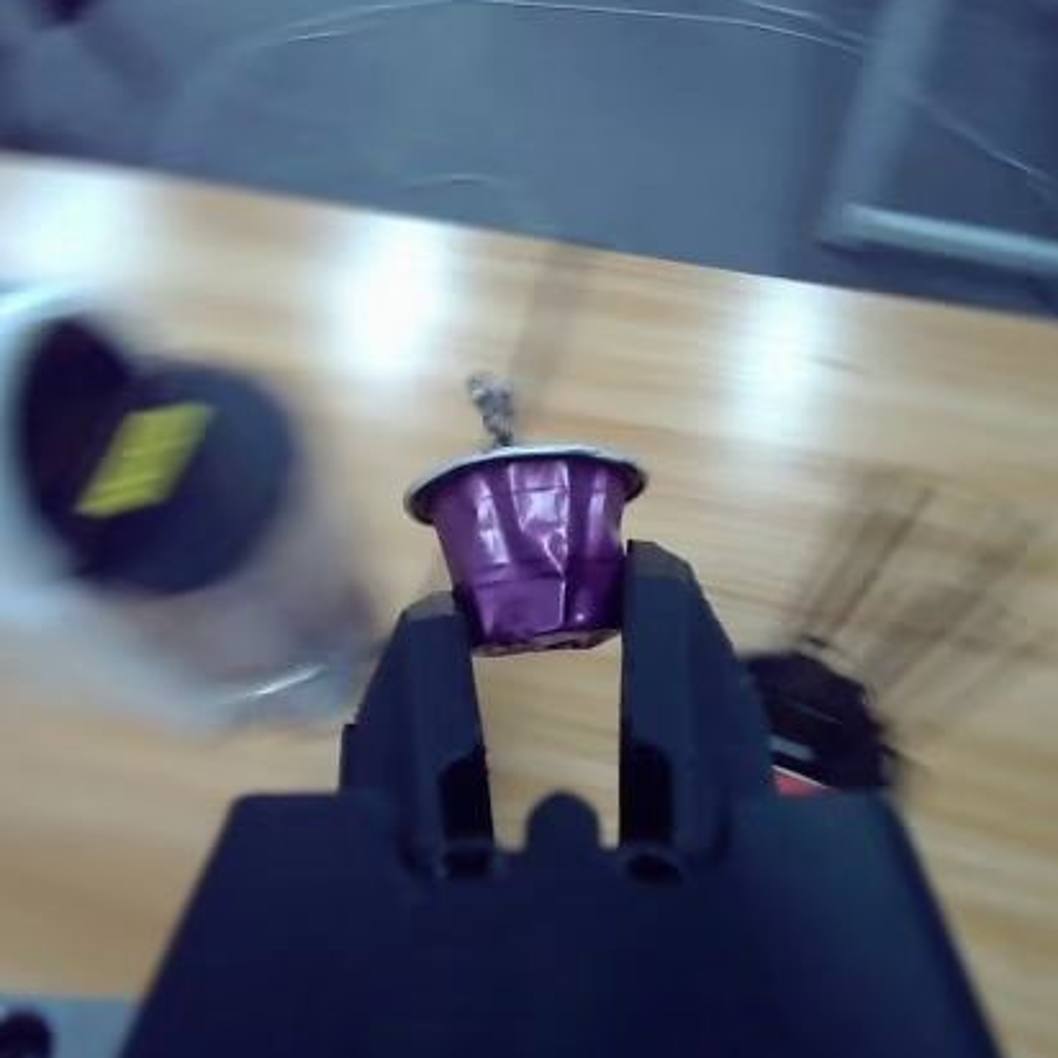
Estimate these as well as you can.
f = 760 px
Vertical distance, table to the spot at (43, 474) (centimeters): 19
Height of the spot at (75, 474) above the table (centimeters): 18
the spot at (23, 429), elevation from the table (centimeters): 20
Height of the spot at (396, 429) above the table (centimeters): 0
